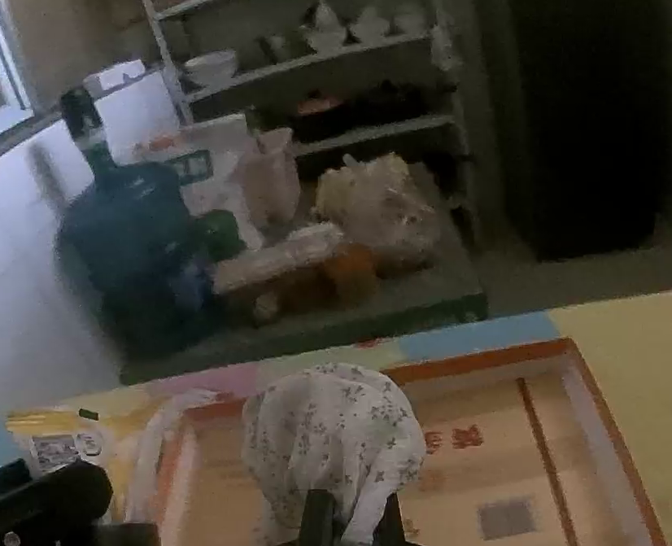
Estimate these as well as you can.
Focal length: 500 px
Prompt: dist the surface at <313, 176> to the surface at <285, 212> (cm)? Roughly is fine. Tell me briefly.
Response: Roughly 54 cm in a straight line.

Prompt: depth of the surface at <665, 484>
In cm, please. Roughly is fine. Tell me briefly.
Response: 23 cm from the camera.

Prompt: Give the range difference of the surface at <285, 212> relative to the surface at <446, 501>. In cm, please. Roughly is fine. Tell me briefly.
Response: Just about 118 cm.

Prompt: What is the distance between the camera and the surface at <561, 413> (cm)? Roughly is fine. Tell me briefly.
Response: About 30 cm from the camera.

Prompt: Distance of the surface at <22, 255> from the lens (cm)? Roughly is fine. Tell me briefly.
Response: Around 81 cm.

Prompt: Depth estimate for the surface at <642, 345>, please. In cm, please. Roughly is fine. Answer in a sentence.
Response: The camera is 34 cm from the surface at <642, 345>.

